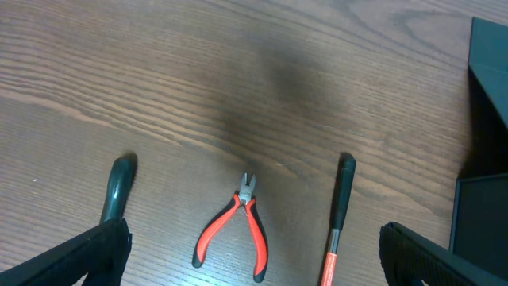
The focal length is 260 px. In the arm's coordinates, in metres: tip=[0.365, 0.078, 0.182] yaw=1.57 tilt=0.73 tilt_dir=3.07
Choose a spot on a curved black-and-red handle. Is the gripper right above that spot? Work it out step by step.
Curved black-and-red handle: pixel (219, 221)
Where the gripper would land: (243, 222)
Error right in the picture ≈ -0.025 m
Error up in the picture ≈ 0.001 m
Picture right, in the arm's axes = (cos(yaw), sin(yaw)) = (cos(1.57), sin(1.57)) = (0.001, 1.000)
Picture up, in the arm's axes = (-sin(yaw), cos(yaw)) = (-1.000, 0.001)
Move = error right · picture right + error up · picture up = -0.025 · (0.001, 1.000) + 0.001 · (-1.000, 0.001) = (-0.001, -0.025) m
Target = tip + move = (0.365, 0.078) + (-0.001, -0.025) = (0.364, 0.053) m
Length of the move = √((-0.001)² + (-0.025)²) = 0.025 m
Lined up (within 0.02 m)? 0.025 ≥ 0.02, so no
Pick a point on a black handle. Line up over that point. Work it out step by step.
Black handle: pixel (122, 174)
Where the gripper would land: (243, 222)
Error right in the picture ≈ -0.127 m
Error up in the picture ≈ 0.046 m
Picture right, in the arm's axes = (cos(yaw), sin(yaw)) = (cos(1.57), sin(1.57)) = (0.001, 1.000)
Picture up, in the arm's axes = (-sin(yaw), cos(yaw)) = (-1.000, 0.001)
Move = error right · picture right + error up · picture up = -0.127 · (0.001, 1.000) + 0.046 · (-1.000, 0.001) = (-0.046, -0.127) m
Target = tip + move = (0.365, 0.078) + (-0.046, -0.127) = (0.319, -0.049) m
Length of the move = √((-0.046)² + (-0.127)²) = 0.135 m
Lined up before moving (within 0.02 m)? 0.135 ≥ 0.02, so no
